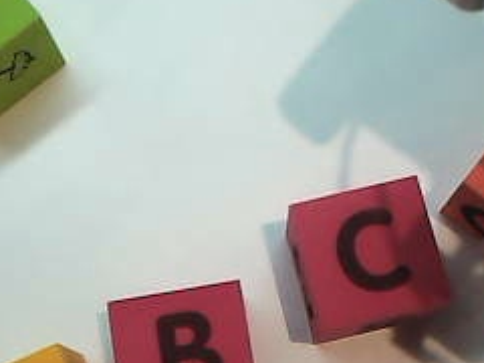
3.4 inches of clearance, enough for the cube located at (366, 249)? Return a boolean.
True
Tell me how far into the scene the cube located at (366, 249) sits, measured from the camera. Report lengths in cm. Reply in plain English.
The estimated depth of the cube located at (366, 249) from the camera is 34.3 centimeters.
